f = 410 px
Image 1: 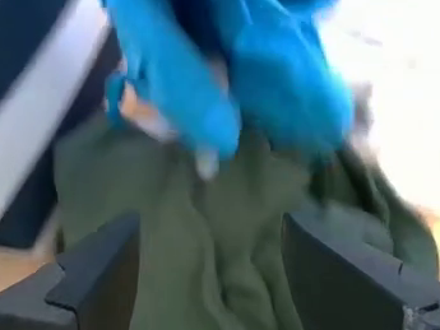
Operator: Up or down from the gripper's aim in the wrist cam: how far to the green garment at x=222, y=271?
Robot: Down by 93 millimeters
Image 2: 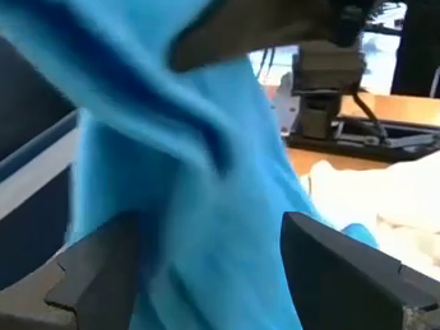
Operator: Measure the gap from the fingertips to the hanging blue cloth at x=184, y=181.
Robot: 16 millimeters
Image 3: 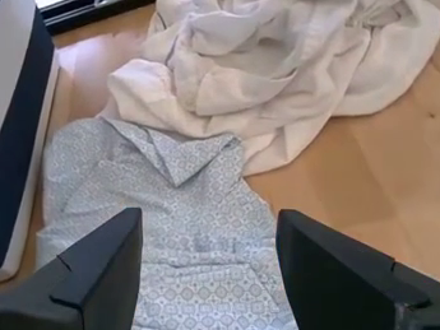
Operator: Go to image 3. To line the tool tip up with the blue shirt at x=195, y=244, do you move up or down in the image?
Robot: Down
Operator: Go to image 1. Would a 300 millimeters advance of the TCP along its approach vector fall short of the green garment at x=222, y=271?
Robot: No
